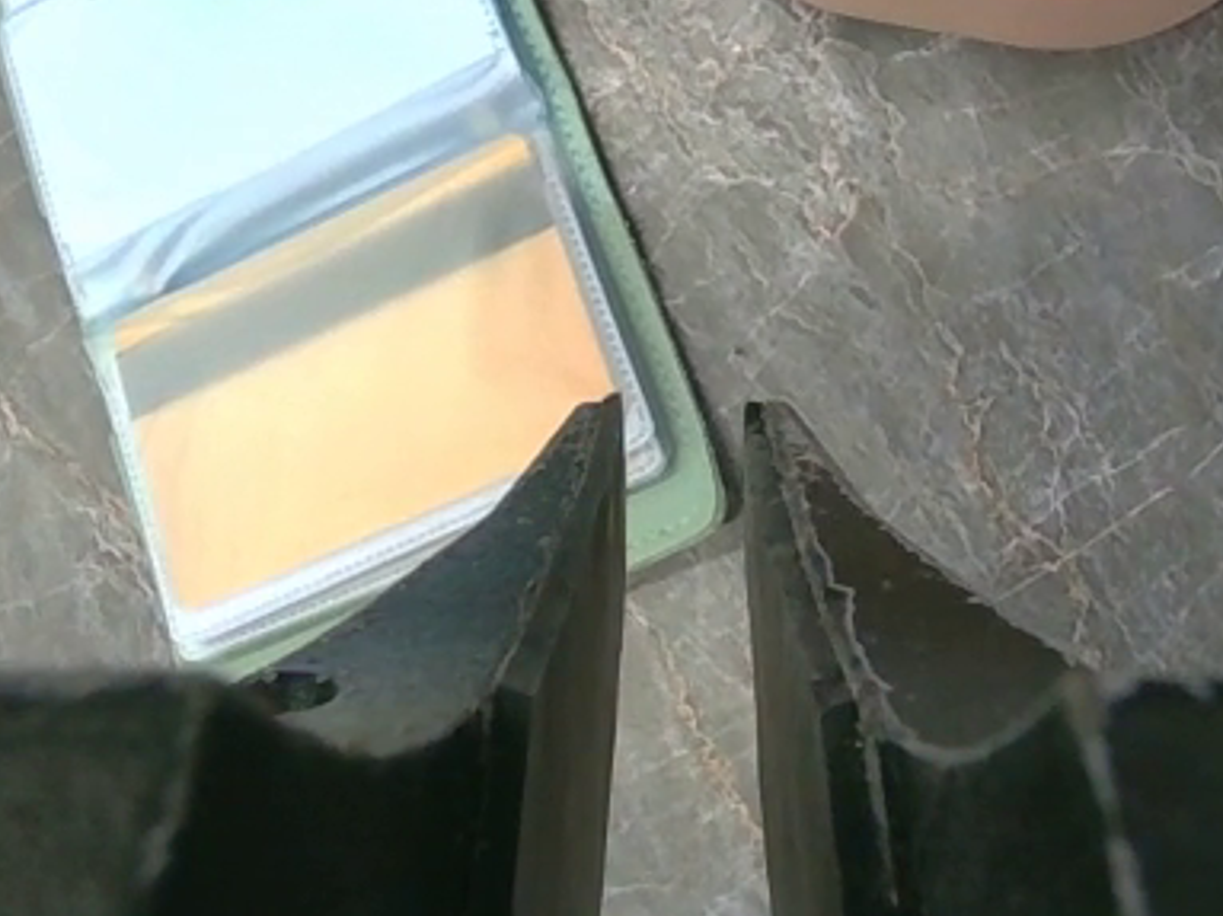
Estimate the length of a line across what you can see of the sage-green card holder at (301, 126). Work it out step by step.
True size ~ 10.0 cm
Edges: (65, 267), (578, 112)
Apparent size = sqrt((578 - 65)**2 + (267 - 112)**2) = 536 px
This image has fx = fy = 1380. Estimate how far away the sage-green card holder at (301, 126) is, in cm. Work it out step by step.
Distance = focal length * true size / apparent size = 1380 * 10.0 / 536 = 25.7 cm
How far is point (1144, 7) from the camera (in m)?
0.188
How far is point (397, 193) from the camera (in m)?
0.236
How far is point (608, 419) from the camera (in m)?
0.137
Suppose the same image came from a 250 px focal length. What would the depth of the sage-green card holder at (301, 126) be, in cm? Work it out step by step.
Distance = focal length * true size / apparent size = 250 * 10.0 / 536 = 4.7 cm
